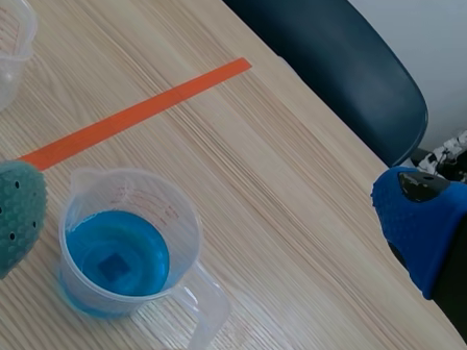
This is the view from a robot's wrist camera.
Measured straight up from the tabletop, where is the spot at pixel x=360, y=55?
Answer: About 48 millimetres
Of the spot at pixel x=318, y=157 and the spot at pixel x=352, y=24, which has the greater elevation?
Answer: The spot at pixel x=352, y=24
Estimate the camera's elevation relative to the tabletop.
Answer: About 334 millimetres
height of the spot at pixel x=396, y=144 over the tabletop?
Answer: About 18 millimetres
